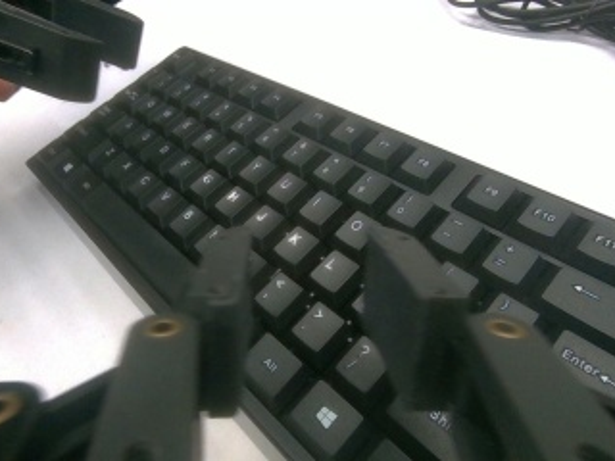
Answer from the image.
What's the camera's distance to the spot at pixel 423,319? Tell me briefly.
It's about 2.9 inches away.
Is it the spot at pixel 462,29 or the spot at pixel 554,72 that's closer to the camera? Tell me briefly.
Pretty sure it's the spot at pixel 554,72.
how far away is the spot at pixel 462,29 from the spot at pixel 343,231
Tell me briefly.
My estimate is 7.2 inches.
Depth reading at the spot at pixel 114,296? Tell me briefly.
The depth is 7.2 inches.
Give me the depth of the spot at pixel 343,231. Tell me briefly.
6.3 inches from the camera.
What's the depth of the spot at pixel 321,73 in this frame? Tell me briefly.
I'd say 10.3 inches.
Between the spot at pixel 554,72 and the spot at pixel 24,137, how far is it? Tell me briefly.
They're about 13.0 inches apart.
